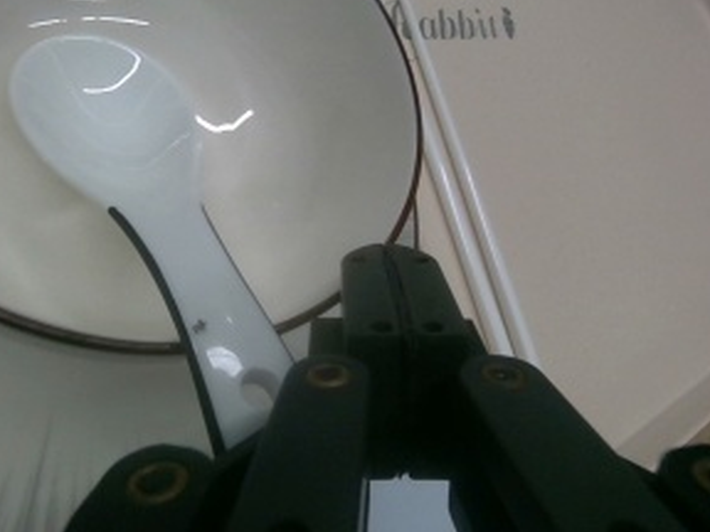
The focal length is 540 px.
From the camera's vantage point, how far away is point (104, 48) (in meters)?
0.161

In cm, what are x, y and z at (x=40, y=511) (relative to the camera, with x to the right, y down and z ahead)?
(-7.5, 5.9, 12.5)

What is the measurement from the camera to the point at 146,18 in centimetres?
16.7

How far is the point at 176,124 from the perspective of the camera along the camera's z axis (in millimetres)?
169

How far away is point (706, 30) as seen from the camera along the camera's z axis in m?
0.414

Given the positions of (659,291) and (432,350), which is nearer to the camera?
(432,350)

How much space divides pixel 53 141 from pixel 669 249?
30.1cm

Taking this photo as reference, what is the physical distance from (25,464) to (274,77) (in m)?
0.136

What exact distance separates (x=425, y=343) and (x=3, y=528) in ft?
0.366

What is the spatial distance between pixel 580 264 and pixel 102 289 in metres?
0.208

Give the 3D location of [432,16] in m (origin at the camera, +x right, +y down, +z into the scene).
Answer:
(0.037, -0.120, 0.254)

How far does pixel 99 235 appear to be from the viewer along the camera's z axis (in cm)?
15.8

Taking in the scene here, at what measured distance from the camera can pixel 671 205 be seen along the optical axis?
0.314 meters

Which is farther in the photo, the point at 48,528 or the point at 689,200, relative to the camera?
the point at 689,200

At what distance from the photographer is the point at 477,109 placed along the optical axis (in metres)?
0.250

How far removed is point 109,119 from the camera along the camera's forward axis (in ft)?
0.525

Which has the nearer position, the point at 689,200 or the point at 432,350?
the point at 432,350
